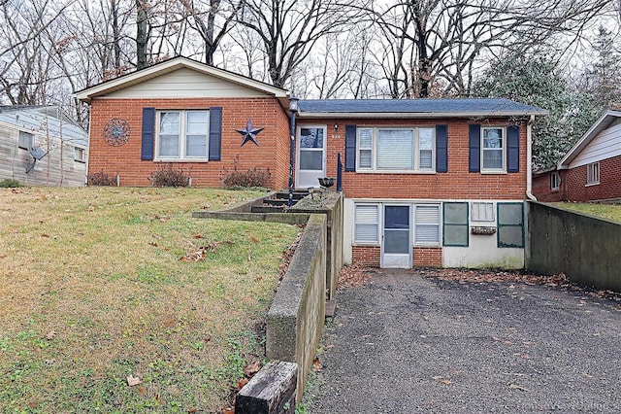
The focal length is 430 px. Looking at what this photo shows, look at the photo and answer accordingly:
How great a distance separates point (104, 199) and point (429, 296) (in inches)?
263

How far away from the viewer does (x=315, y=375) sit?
430 centimetres

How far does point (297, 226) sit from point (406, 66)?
22823mm

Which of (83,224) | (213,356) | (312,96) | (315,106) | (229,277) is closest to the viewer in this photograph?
(213,356)

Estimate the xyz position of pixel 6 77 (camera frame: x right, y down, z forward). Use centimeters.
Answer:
(-1585, -675, 2239)

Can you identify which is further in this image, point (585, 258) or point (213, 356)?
point (585, 258)

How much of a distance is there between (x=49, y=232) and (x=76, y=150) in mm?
17278

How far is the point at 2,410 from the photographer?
2314mm

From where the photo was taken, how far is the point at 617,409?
371cm

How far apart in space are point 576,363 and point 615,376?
405 mm

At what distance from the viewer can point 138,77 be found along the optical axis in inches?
470

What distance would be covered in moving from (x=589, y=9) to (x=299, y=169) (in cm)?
880

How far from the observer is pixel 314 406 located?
3.64 metres

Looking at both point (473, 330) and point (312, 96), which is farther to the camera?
point (312, 96)

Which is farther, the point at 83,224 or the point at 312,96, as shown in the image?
the point at 312,96

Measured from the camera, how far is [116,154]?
1230 cm

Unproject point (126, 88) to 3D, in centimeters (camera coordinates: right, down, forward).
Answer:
(-529, -339, 1235)

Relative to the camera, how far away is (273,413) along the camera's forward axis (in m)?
2.52

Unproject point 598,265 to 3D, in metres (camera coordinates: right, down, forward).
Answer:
(5.92, 1.21, 8.84)

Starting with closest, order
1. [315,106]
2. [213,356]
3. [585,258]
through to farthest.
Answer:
[213,356], [585,258], [315,106]

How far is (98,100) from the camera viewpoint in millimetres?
12383

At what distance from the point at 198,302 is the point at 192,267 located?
2.67 ft

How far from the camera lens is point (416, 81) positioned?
2356 cm
